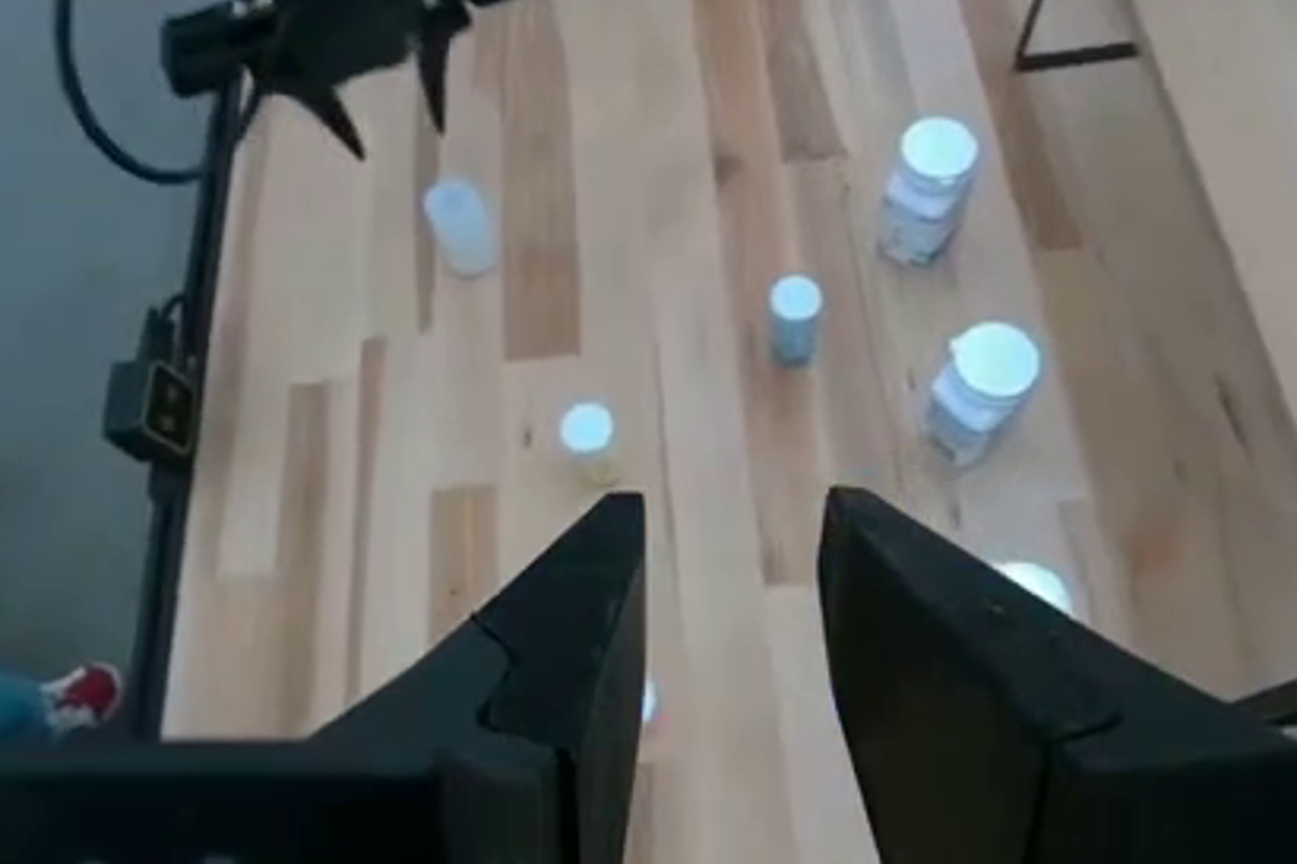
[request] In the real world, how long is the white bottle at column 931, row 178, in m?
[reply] 0.084 metres.
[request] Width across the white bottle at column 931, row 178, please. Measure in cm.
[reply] 4.2 centimetres.
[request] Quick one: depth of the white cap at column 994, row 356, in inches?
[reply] 18.9 inches.
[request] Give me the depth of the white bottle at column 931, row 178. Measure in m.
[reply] 0.531 metres.
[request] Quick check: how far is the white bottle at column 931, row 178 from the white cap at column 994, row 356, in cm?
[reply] 10.6 centimetres.
